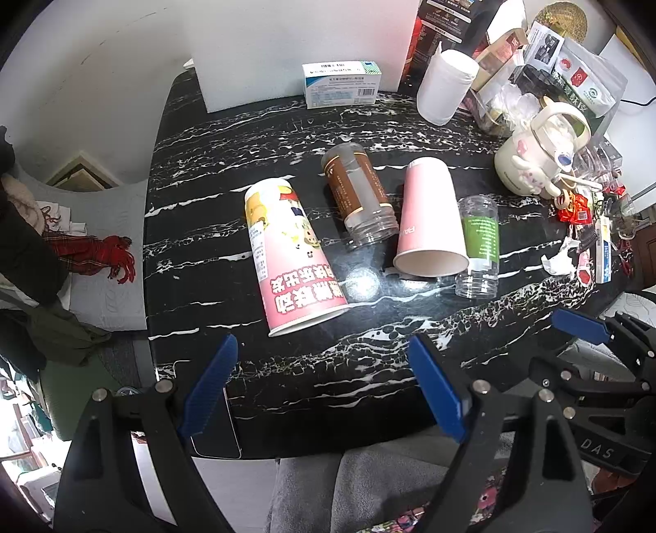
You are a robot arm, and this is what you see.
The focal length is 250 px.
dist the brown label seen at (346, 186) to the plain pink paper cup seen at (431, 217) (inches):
3.9
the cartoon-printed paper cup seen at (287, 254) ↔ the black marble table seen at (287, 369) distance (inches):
5.7
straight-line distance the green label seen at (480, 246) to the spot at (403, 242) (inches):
4.1
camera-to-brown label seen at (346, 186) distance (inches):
10.9
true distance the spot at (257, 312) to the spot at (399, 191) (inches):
9.9
